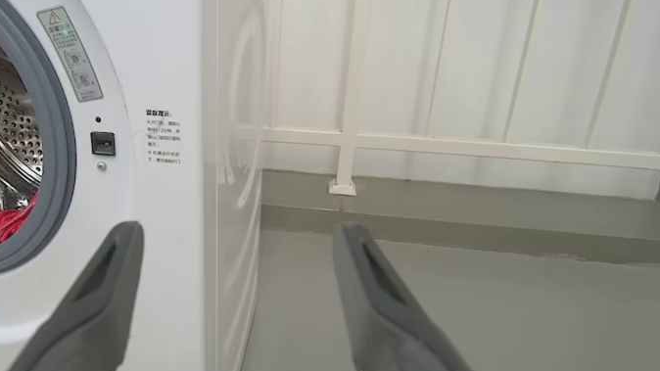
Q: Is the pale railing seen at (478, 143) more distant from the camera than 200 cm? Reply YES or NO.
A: NO
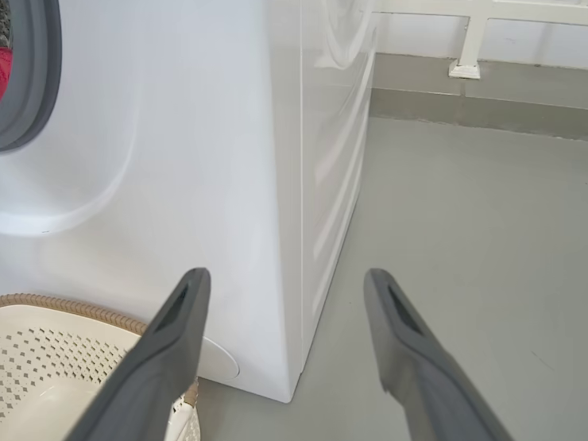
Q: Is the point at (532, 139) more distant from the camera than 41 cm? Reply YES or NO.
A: YES
